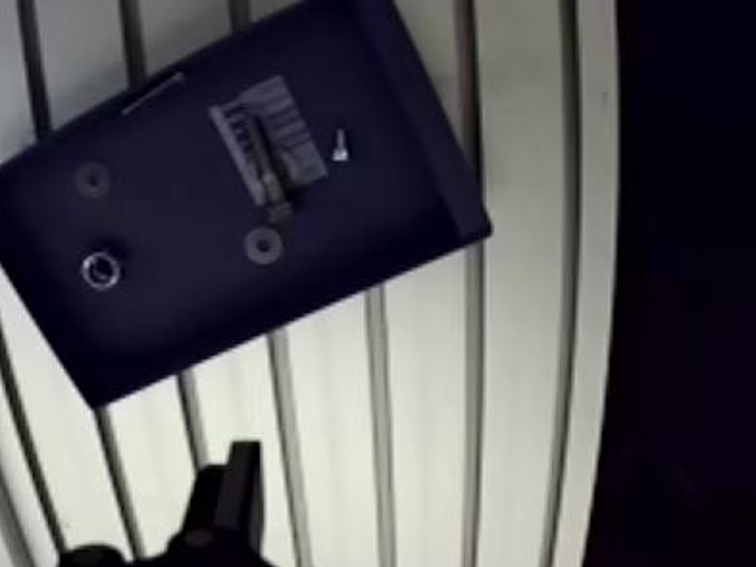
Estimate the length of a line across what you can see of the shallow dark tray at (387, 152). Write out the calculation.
Physical span ≈ 12.8 cm
Edge pixels: (165, 70), (281, 326)
Apparent span = sqrt((281 - 165)^2 + (326 - 70)^2) = 281 px
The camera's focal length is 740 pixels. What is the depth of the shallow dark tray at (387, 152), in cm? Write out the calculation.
Distance from the camera = focal length * physical span / apparent span = 740 * 12.8 / 281 = 33.7 cm
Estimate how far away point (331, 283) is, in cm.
34.1
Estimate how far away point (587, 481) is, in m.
0.405
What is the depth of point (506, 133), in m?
0.323
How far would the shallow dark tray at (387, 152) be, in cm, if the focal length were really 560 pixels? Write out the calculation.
Distance from the camera = focal length * physical span / apparent span = 560 * 12.8 / 281 = 25.5 cm
